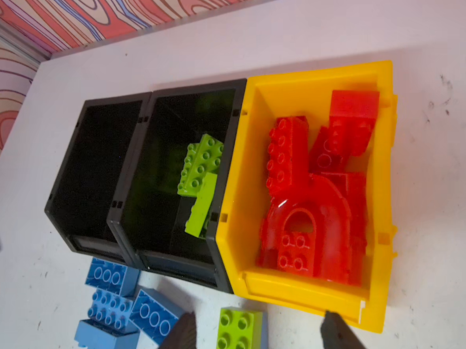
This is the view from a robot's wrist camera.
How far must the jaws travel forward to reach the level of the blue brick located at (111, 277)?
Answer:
Approximately 17.0 centimetres
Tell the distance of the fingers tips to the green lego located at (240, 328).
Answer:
Approximately 13.5 centimetres
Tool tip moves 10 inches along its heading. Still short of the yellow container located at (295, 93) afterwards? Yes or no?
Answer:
No
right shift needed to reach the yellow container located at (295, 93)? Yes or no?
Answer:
Yes
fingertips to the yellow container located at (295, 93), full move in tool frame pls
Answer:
3.8 centimetres to the right / 4.4 centimetres up / 17.8 centimetres forward
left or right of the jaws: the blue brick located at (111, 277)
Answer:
Left
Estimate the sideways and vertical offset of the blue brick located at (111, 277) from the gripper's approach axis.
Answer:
16.8 centimetres to the left / 15.3 centimetres down
